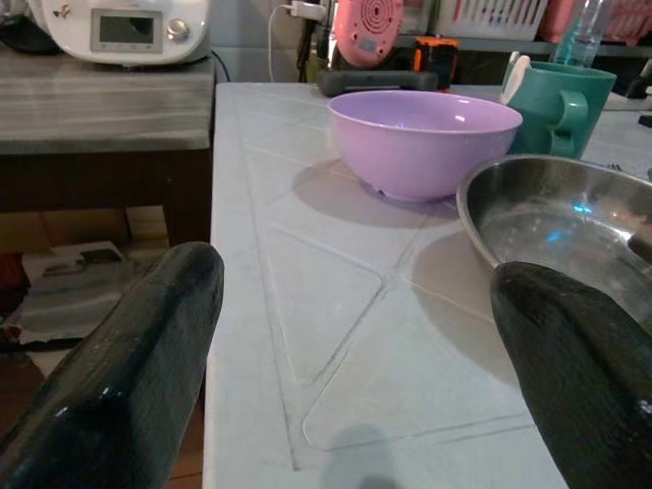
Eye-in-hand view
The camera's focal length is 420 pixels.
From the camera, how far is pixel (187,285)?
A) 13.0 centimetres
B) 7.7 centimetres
B
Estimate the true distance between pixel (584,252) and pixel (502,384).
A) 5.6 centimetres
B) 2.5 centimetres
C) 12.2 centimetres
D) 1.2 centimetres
C
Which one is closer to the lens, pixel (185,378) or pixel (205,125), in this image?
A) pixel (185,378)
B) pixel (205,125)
A
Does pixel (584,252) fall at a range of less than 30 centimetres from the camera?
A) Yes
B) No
A
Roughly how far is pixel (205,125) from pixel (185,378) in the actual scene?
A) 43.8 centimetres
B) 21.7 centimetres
A
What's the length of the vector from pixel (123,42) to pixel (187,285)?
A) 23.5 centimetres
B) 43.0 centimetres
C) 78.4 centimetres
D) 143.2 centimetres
C
